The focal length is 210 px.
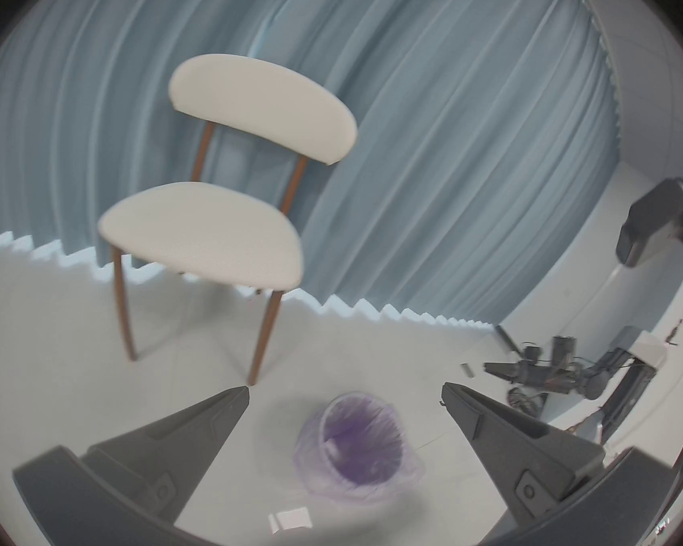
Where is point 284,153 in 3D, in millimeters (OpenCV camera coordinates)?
(-180, -386, 604)

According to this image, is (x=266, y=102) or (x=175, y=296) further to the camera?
(x=175, y=296)

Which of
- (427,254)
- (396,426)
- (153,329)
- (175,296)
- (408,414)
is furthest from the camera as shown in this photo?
(427,254)

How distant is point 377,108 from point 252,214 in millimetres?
490

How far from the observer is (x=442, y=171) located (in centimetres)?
72.6

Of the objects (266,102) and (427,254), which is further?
(427,254)

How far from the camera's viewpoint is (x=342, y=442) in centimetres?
46.6

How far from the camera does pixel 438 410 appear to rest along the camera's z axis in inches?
32.42

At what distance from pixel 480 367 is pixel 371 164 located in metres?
1.620

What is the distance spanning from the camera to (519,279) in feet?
5.174

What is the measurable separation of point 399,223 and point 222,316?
808 millimetres

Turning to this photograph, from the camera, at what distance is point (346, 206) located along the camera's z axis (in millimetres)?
801

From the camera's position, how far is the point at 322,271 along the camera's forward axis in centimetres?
93.9

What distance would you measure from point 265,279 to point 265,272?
1.3 centimetres

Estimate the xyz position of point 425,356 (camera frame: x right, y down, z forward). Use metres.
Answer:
(0.507, 0.492, 1.132)

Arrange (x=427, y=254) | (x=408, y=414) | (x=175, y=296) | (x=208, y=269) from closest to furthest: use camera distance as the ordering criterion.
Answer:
1. (x=208, y=269)
2. (x=175, y=296)
3. (x=408, y=414)
4. (x=427, y=254)

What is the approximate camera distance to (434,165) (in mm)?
732

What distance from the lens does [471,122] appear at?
614mm

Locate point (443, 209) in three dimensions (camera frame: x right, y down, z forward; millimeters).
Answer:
(479, -302, 901)

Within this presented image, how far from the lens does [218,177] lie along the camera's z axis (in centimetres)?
59.4

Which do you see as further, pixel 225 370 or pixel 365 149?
pixel 365 149

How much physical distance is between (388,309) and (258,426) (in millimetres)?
1044

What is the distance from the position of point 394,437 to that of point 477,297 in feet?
4.970
